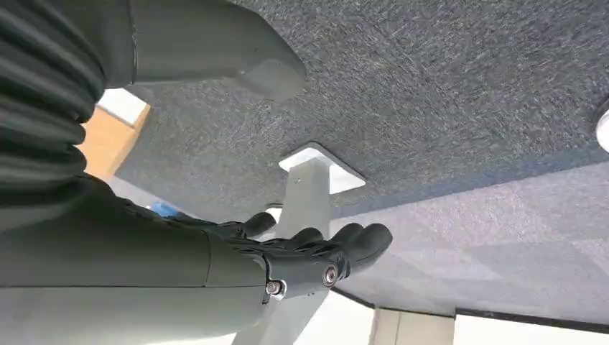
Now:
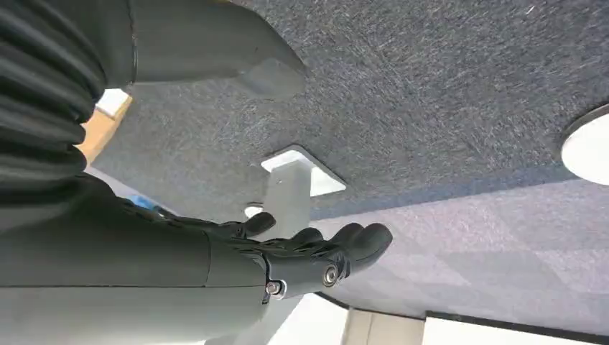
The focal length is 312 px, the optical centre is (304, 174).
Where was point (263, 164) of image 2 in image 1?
[281, 164]
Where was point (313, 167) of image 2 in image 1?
[331, 164]
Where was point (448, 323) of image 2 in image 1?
[480, 321]
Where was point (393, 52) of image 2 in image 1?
[407, 38]
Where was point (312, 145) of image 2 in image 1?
[329, 141]
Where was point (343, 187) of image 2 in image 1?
[362, 182]
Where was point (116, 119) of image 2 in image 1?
[136, 128]
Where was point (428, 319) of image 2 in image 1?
[458, 317]
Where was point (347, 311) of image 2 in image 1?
[374, 311]
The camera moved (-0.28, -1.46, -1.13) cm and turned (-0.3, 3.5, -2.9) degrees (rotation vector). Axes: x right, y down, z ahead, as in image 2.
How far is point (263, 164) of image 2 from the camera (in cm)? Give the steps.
Match in image 1: (281, 164)
Lens distortion: small
With the camera's turn undone = (281, 164) rotated by (0.3, -3.5, 2.9) degrees = (262, 161)
Parallax in y = 161 − 164 = -3 px, too small to triangulate
Depth ≈ 131.7 cm
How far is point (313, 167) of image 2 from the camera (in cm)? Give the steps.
Match in image 1: (331, 164)
Lens distortion: small
With the camera's turn undone = (331, 164) rotated by (0.3, -3.5, 2.9) degrees = (312, 163)
Parallax in y = 163 − 167 = -4 px, too small to triangulate
Depth ≈ 121.7 cm
